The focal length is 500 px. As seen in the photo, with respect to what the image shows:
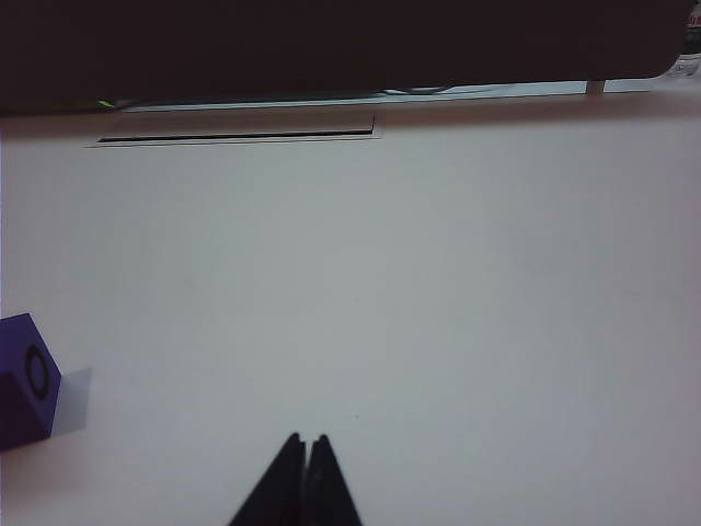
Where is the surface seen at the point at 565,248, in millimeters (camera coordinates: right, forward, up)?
(167, 399, 11)

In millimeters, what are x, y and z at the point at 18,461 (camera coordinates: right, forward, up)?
(-176, 258, -104)

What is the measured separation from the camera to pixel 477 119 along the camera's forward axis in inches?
26.32

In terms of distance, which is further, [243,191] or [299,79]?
[299,79]

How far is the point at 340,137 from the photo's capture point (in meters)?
0.639

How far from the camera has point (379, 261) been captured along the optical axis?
398 mm

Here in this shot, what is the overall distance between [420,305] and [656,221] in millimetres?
232

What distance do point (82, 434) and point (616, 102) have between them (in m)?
0.734

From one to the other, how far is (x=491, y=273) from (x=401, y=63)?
446 mm

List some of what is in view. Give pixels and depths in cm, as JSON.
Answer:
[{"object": "purple number block", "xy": [24, 381], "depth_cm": 25.4}]

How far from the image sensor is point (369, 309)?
34.7cm

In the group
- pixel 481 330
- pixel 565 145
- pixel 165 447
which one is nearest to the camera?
pixel 165 447

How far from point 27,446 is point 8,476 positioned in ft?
0.060

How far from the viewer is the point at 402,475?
24.2 cm

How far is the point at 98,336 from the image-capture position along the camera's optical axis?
0.338 meters

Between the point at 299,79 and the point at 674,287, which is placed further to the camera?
the point at 299,79

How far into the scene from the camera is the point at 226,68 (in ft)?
2.386

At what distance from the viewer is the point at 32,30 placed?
0.712 metres
